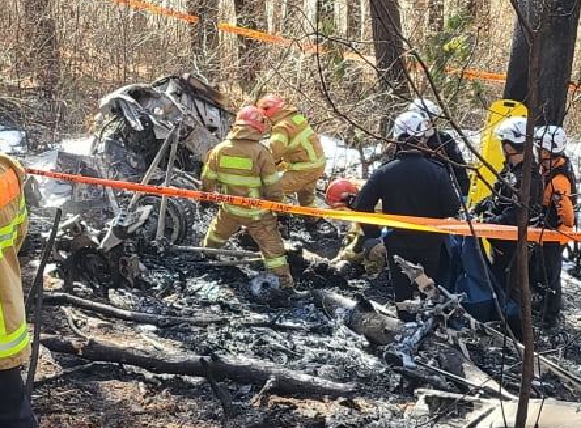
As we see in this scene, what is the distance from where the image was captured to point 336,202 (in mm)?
7685

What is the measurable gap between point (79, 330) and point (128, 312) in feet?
1.43

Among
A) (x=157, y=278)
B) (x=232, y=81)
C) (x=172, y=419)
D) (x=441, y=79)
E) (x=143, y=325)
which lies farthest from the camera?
(x=232, y=81)

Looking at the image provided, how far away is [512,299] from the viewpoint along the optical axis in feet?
22.2

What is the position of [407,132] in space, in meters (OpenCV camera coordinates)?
(0.82, -0.57, 6.71)

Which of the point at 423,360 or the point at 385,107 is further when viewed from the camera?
the point at 385,107

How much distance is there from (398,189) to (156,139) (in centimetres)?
286

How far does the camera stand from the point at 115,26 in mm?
12382

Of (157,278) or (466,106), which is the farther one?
(466,106)

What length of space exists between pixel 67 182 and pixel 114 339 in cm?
261

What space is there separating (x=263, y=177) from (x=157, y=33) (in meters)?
5.49

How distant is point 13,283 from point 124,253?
3450 millimetres

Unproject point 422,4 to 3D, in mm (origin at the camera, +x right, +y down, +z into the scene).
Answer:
(1711, -2725, 12408)

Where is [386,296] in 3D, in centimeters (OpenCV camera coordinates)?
(75, 64, 751)

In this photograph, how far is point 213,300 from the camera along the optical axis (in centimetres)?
713

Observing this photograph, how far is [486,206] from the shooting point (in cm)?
694

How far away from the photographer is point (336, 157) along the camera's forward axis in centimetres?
1116

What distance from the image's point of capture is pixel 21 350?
3614mm

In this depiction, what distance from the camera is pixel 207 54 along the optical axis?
12.2 m

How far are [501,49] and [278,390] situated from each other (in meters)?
11.5

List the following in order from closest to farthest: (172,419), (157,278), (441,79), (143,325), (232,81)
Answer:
(172,419) < (143,325) < (157,278) < (441,79) < (232,81)

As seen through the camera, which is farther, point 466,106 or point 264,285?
point 466,106

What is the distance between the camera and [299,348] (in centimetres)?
609
